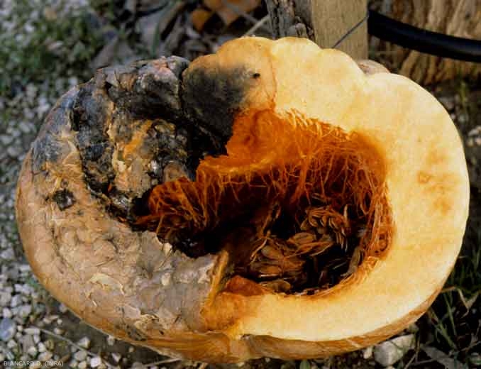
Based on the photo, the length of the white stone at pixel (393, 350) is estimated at 4 cm.
